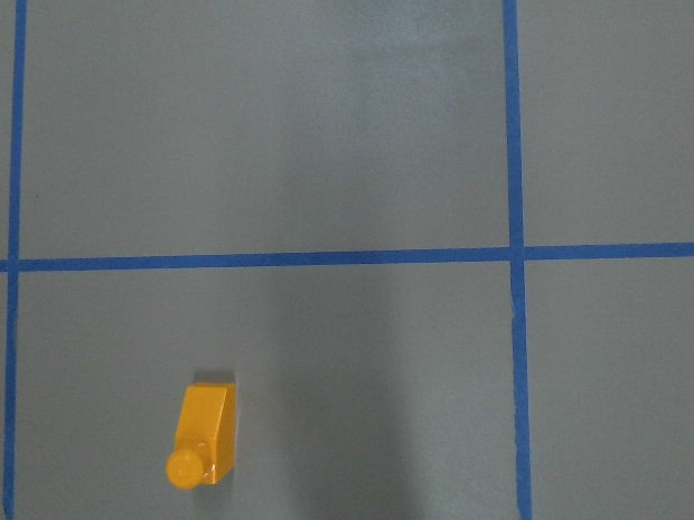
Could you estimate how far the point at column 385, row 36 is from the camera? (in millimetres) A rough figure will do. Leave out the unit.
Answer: 393
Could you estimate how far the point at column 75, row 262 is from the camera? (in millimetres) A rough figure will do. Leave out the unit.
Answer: 420
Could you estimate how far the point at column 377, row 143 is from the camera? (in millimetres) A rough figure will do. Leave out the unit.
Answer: 391
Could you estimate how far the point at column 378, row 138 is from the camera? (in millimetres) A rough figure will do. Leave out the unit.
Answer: 391
